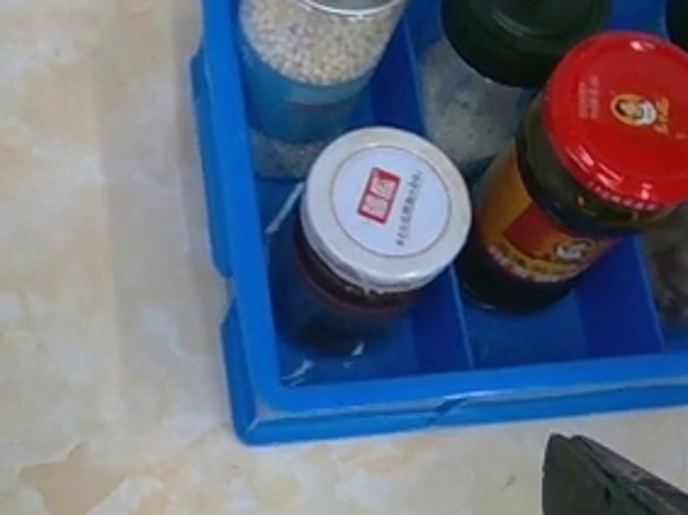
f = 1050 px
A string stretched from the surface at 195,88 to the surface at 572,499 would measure 0.38 m.
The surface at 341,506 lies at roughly 0.44 m from the camera.
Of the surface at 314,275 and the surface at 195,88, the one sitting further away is the surface at 195,88.
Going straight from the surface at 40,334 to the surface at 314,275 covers 0.13 m.
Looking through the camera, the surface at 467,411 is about 0.46 m away.
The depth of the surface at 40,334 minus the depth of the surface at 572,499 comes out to 0.30 m.
